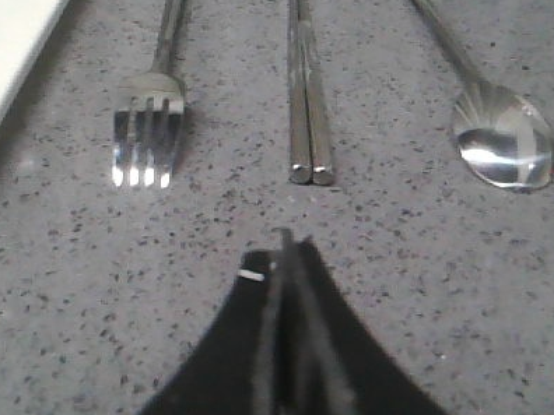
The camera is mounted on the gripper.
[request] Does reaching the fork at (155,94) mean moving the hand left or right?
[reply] left
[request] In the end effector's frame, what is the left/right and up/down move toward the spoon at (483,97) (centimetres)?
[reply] right 8.0 centimetres; down 2.0 centimetres
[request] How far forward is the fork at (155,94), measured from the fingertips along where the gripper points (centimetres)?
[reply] 12.6 centimetres
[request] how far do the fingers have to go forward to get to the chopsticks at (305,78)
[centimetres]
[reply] 16.6 centimetres
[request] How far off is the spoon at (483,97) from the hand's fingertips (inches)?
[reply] 7.2 inches
